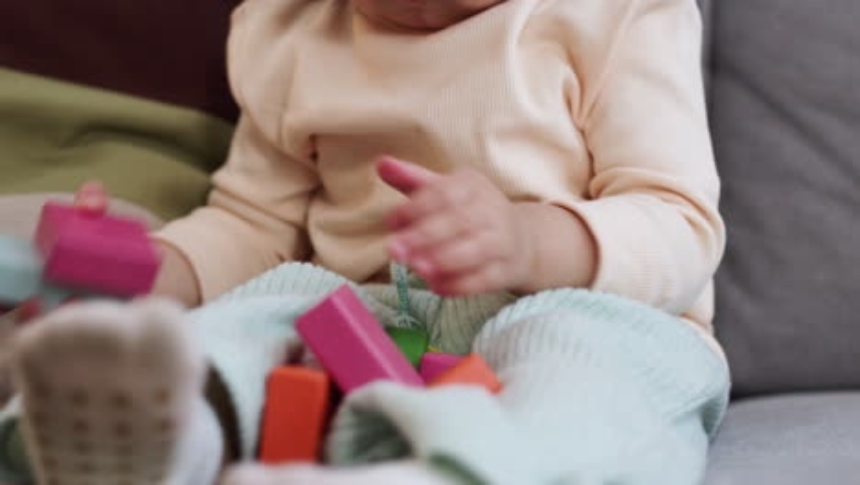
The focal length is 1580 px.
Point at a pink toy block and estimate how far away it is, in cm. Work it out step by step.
Pixel: (353, 344)
Edge pixels: (311, 309), (423, 384)
Size in the image = √((423 - 311)² + (384 - 309)²) = 135 px
True size ≈ 6.4 cm
Distance = focal length · true size / size in the image = 1580 · 6.4 / 135 = 74.9 cm
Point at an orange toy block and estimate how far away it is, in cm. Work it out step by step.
Pixel: (294, 416)
Edge pixels: (283, 462), (304, 368)
Size in the image = √((304 - 283)² + (462 - 368)²) = 96 px
True size ≈ 4.4 cm
Distance = focal length · true size / size in the image = 1580 · 4.4 / 96 = 72.4 cm
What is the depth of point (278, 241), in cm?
109.1
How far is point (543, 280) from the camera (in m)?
0.852
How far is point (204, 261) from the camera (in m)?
1.009
